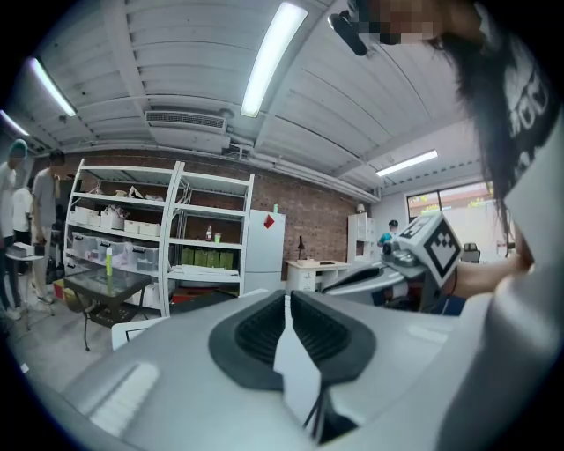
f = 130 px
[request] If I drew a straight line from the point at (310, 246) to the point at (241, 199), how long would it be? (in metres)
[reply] I get 1.746 m.
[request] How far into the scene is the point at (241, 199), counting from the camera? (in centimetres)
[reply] 236.6 cm from the camera.
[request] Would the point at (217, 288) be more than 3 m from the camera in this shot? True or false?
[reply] False.
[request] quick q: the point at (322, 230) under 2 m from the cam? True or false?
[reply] False.
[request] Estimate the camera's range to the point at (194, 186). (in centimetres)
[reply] Around 189.9 cm.
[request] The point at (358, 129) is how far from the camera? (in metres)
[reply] Depth: 1.745 m.
